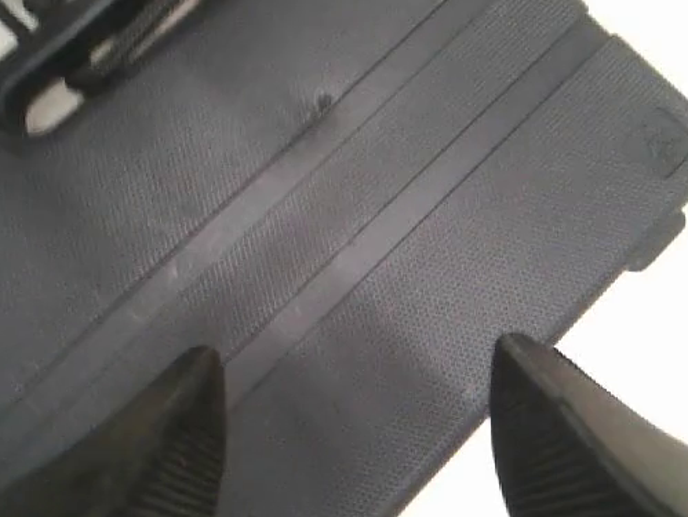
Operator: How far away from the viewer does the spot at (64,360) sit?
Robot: 8.6 inches
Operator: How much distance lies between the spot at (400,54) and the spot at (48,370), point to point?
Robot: 6.2 inches
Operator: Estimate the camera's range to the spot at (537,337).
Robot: 8.9 inches
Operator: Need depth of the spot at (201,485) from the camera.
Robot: 4.1 inches
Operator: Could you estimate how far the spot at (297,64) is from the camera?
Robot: 9.3 inches
